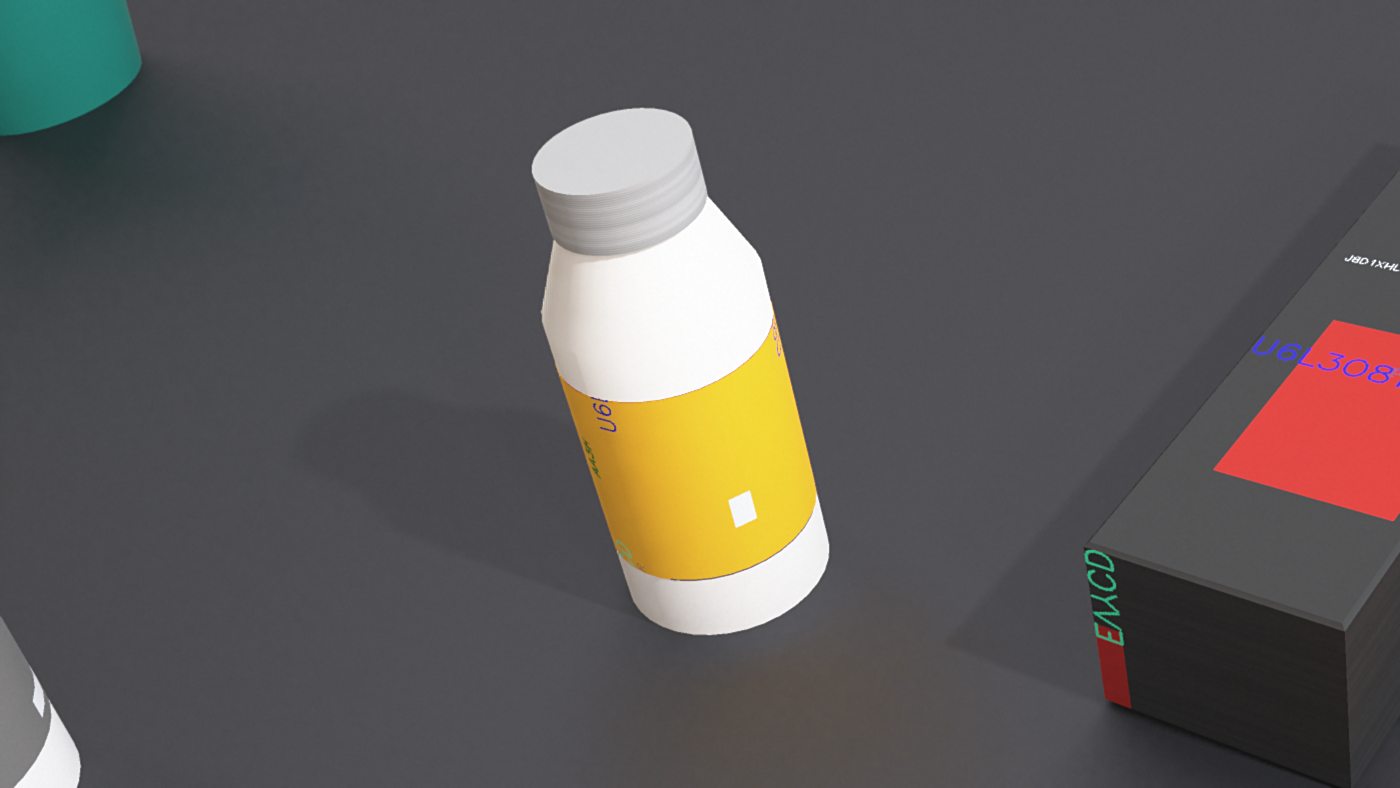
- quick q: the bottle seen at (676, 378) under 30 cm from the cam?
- no
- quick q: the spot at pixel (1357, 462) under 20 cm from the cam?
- no
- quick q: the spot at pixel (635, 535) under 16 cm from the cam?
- no
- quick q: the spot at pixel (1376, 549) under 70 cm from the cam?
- yes
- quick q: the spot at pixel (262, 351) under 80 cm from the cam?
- yes
